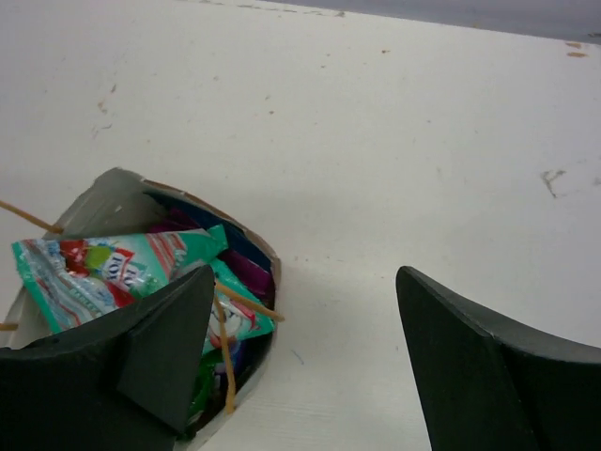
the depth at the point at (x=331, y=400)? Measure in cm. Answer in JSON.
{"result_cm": 48.8}

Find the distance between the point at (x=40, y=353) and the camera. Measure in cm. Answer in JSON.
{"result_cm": 6.1}

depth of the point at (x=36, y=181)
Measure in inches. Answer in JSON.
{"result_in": 21.6}

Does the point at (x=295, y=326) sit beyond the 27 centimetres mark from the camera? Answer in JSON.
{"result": true}

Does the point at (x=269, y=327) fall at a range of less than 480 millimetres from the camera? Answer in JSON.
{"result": true}

